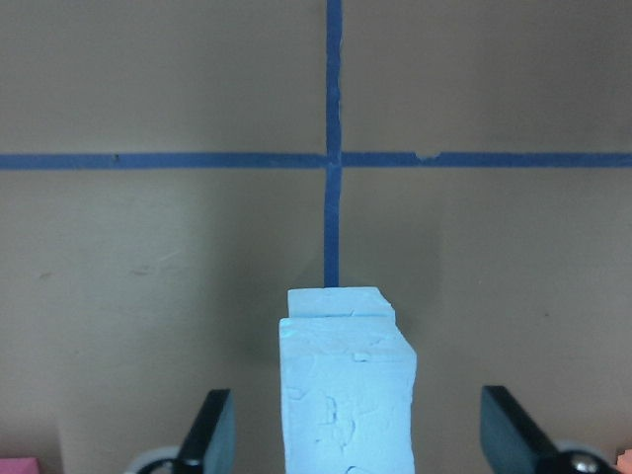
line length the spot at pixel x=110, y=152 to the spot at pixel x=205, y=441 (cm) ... 22.9
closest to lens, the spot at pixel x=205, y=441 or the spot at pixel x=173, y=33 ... spot at pixel x=205, y=441
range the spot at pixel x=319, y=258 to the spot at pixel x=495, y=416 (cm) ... 18.6
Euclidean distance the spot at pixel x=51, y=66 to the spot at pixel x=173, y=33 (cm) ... 7.8
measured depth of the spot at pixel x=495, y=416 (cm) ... 13.5
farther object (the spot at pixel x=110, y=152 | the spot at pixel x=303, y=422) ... spot at pixel x=110, y=152
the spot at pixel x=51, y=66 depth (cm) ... 28.2
